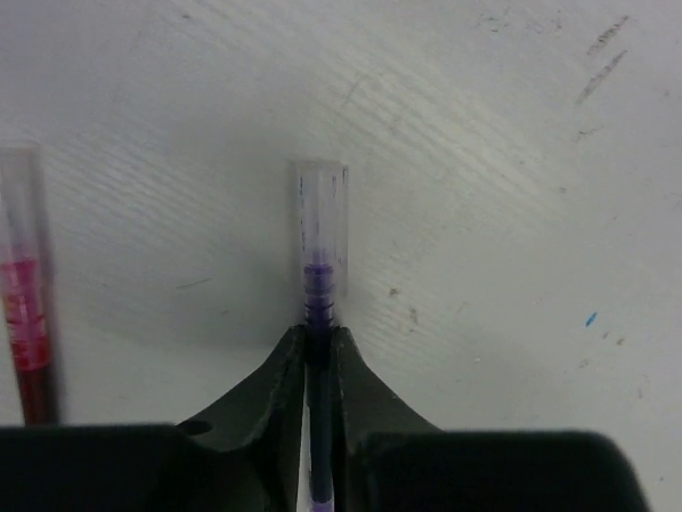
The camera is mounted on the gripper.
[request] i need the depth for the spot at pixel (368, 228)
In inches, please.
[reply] Roughly 5.5 inches
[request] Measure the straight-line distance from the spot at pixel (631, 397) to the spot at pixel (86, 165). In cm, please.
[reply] Roughly 21.5 centimetres
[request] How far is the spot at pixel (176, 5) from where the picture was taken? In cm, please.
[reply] Roughly 11.4 centimetres
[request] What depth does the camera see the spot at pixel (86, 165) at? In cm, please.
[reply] Roughly 12.4 centimetres
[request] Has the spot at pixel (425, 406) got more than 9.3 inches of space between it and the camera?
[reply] Nope
